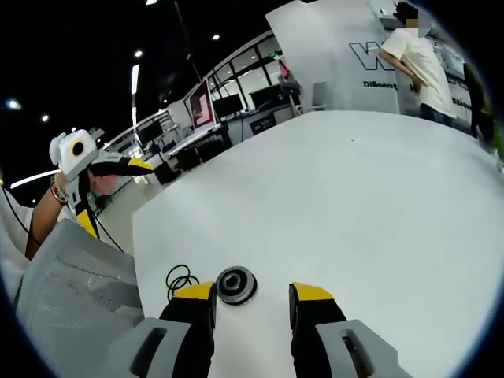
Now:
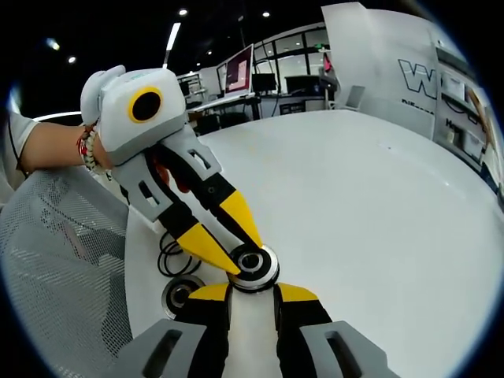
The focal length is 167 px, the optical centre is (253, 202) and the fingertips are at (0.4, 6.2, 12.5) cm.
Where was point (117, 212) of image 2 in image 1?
[123, 264]
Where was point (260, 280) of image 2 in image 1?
[241, 295]
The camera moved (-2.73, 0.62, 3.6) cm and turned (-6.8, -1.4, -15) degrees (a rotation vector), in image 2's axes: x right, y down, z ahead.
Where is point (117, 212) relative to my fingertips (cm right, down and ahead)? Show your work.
Same point in image 1: (123, 264)
Lens distortion: too large to triangulate
Depth ≈ 22.5 cm
Right of the camera ≈ -24.3 cm
Down from the camera ≈ 1.8 cm
Offset = (right, down, depth) − fingertips = (-24.3, 1.8, 22.5) − (0.4, 6.2, 12.5) = (-24.7, -4.4, 10.0) cm
Would closing now pinch that exact spot? no
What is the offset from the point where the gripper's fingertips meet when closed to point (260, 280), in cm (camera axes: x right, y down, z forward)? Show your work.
Same point in image 1: (241, 295)
Lens distortion: too large to triangulate
Depth ≈ 11.1 cm
Right of the camera ≈ 0.5 cm
Down from the camera ≈ 5.7 cm
Offset = (right, down, depth) − fingertips = (0.5, 5.7, 11.1) − (0.4, 6.2, 12.5) = (0.1, -0.5, -1.4) cm
Would closing now pinch that exact spot? yes
